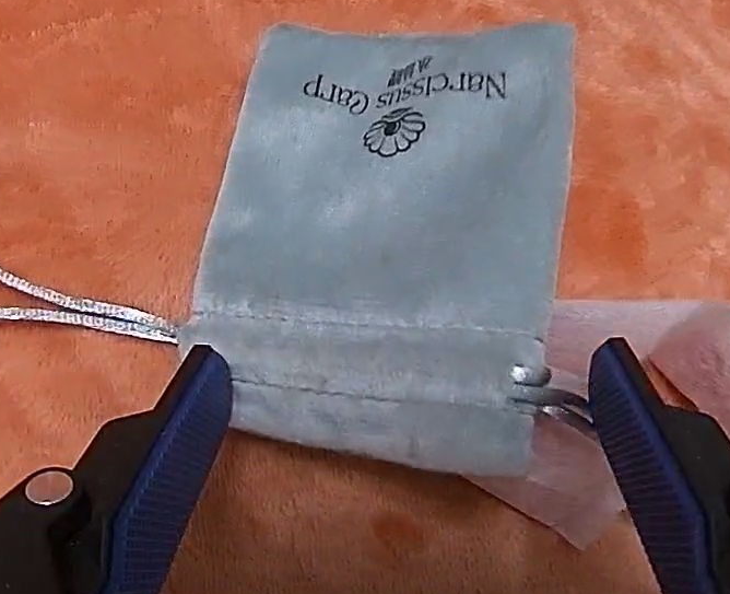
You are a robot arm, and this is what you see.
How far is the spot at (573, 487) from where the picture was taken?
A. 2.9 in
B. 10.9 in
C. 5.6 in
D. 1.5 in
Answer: C. 5.6 in
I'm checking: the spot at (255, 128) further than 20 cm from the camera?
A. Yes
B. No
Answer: B. No
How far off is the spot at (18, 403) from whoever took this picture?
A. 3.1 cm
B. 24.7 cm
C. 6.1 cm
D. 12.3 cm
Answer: D. 12.3 cm
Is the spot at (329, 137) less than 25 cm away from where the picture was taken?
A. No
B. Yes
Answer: B. Yes
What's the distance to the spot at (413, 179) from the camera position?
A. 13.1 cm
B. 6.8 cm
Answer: A. 13.1 cm
